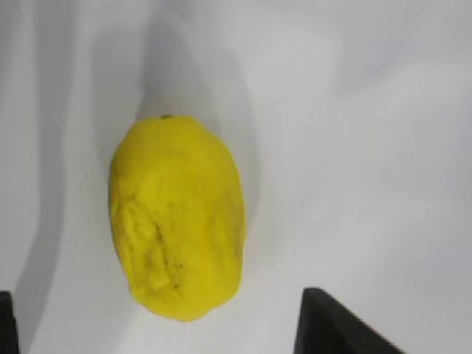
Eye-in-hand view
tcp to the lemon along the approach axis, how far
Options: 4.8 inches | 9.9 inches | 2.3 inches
2.3 inches
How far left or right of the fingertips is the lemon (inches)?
Right by 0.4 inches.
